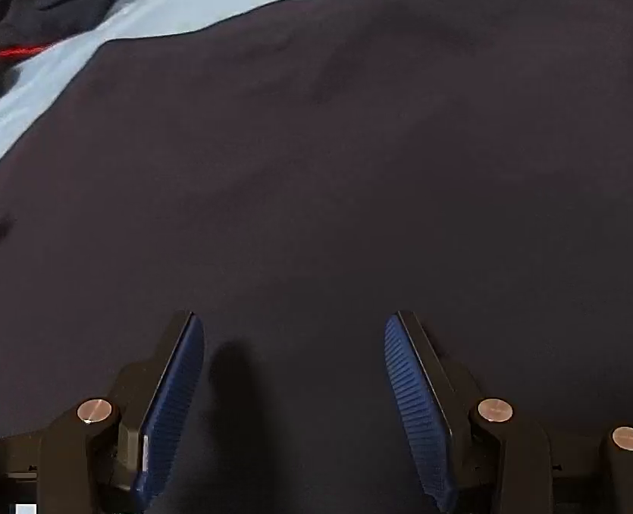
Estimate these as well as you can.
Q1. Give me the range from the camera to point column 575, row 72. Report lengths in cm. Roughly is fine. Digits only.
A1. 18

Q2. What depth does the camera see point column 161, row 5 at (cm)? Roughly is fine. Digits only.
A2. 53

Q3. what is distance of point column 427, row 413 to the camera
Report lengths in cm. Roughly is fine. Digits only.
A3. 10

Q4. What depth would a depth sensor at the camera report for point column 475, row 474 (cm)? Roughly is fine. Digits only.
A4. 8

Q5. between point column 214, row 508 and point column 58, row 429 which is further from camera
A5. point column 214, row 508

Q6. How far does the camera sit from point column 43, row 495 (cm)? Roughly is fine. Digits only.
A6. 6

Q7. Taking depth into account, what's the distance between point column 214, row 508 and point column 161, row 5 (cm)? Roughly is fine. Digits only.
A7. 60

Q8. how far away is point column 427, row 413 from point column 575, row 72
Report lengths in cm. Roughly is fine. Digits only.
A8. 17

